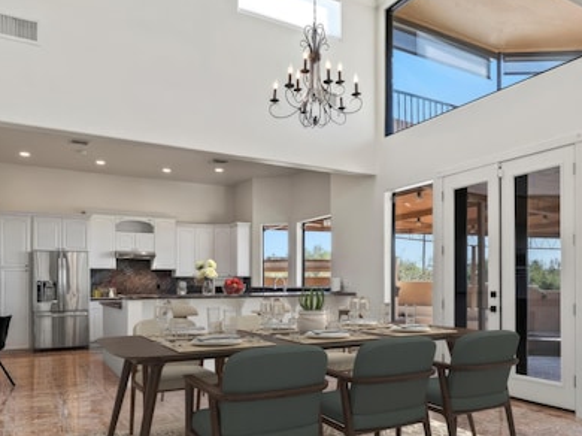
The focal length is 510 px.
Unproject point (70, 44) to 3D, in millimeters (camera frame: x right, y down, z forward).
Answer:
(-2133, -1665, 5154)

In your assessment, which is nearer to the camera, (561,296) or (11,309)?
(561,296)

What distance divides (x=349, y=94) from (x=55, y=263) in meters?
5.26

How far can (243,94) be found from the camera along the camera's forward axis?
604cm

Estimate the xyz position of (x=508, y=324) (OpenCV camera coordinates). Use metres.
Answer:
(2.09, 1.03, 4.75)

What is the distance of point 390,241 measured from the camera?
263 inches

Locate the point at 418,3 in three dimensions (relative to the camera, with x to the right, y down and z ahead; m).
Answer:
(1.58, -2.61, 6.51)

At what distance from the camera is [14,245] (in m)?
8.12

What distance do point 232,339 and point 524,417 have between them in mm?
2748

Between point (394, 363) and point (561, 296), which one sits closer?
point (394, 363)

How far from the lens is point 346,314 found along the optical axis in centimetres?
399

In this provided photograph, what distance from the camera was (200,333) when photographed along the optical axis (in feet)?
10.5

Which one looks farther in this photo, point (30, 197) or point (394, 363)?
point (30, 197)

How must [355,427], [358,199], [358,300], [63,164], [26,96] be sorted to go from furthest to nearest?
[63,164], [358,199], [26,96], [358,300], [355,427]

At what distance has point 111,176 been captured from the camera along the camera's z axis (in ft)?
30.1

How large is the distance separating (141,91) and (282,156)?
1748mm

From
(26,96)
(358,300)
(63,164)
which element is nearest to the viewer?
(358,300)

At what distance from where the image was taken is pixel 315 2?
6.50m

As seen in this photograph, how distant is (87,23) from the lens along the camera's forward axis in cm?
527

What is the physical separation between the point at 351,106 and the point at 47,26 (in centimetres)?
356

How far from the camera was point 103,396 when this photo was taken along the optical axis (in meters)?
4.83

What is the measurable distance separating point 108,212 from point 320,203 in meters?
3.68

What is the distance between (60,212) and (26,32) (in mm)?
4252
